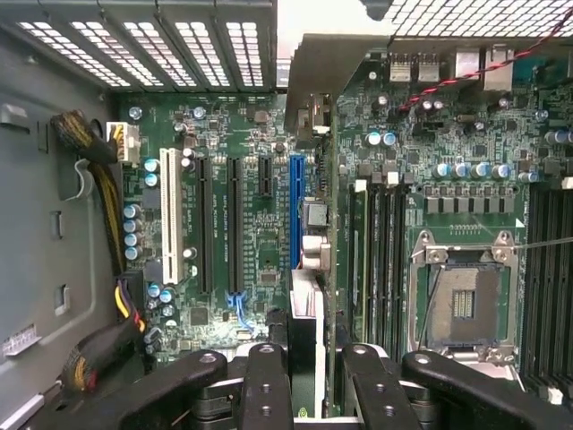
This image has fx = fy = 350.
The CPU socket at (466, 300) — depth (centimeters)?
24.2

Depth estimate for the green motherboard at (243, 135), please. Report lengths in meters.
0.232

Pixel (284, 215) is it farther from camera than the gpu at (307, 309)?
Yes.

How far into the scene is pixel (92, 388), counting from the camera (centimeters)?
17.3

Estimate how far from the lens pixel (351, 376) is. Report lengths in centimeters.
9.2

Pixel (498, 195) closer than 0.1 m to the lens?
No.

